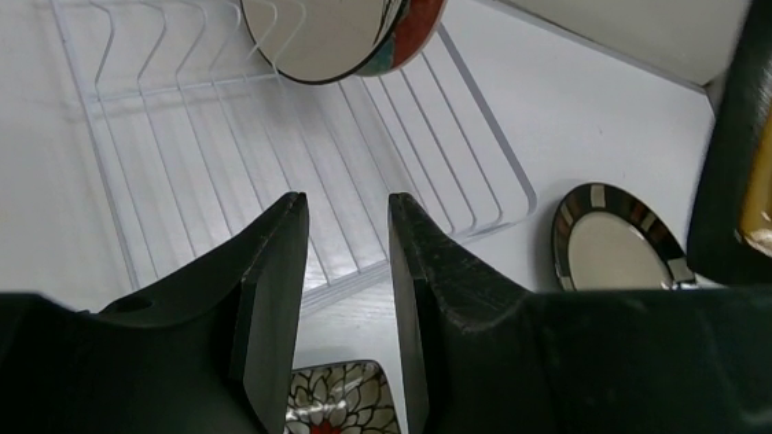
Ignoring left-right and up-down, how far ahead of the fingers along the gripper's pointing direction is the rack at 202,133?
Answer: Approx. 20.8 centimetres.
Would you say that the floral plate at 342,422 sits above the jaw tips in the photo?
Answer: No.
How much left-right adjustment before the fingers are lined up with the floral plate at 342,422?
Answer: For the floral plate at 342,422: 1.1 centimetres left.
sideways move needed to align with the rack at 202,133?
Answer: I'd say 13.1 centimetres left.
